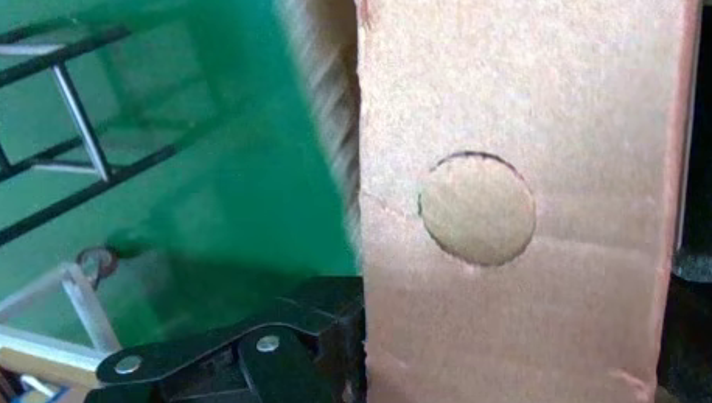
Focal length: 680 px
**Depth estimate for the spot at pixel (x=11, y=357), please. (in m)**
1.50 m.

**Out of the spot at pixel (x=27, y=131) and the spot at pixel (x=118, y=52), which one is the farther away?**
The spot at pixel (x=27, y=131).

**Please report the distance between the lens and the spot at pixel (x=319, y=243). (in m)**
1.50 m.

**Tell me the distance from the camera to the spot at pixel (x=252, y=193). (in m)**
1.52 m.

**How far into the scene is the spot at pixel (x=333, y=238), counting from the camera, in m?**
1.46 m.

